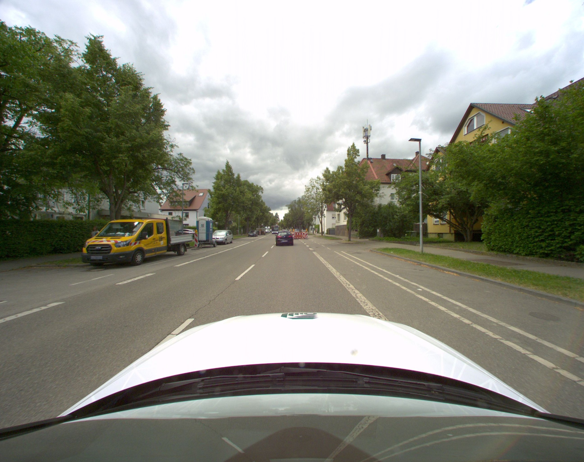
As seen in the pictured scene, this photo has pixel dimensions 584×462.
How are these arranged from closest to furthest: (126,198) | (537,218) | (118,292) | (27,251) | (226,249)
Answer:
1. (118,292)
2. (537,218)
3. (27,251)
4. (226,249)
5. (126,198)

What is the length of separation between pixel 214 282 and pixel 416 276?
20.7ft

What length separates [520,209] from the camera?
910 cm

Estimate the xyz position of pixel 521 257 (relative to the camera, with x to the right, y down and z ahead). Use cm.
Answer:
(947, 114, 919)

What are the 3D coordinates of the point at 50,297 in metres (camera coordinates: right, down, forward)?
(-5.95, 1.63, 5.29)

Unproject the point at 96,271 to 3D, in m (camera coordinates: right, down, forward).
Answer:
(-7.93, 1.64, 8.70)

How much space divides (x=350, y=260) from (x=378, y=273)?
303 cm

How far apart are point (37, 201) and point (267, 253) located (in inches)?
473

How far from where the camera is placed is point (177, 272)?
26.9 feet

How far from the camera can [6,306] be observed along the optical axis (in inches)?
185

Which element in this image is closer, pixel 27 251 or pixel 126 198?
pixel 27 251

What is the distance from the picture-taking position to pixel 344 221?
38.8 m

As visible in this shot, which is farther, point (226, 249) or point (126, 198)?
point (126, 198)

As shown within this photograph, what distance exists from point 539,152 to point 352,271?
7.28m

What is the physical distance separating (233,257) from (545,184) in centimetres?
1470

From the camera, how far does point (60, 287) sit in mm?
6214

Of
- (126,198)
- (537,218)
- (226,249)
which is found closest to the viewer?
(537,218)

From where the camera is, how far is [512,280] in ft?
19.1

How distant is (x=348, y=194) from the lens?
2210cm

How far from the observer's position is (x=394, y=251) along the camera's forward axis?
13044mm

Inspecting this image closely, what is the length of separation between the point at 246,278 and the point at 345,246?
13.8 metres

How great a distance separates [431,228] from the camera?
82.1 feet

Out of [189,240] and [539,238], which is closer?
[539,238]
